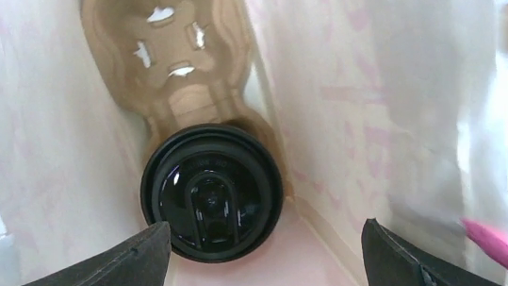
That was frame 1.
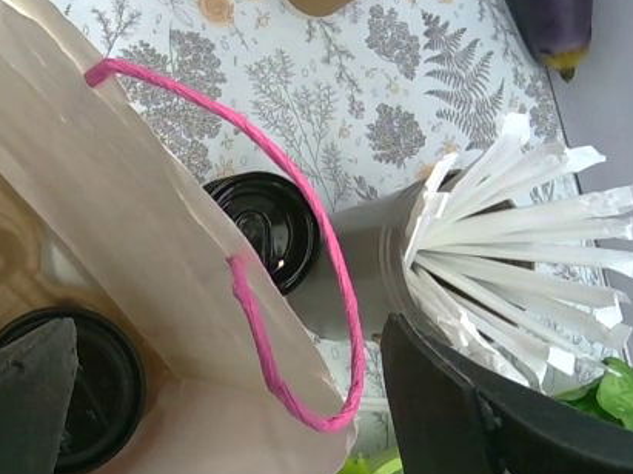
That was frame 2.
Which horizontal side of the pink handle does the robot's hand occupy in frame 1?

left

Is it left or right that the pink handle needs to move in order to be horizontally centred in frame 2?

right

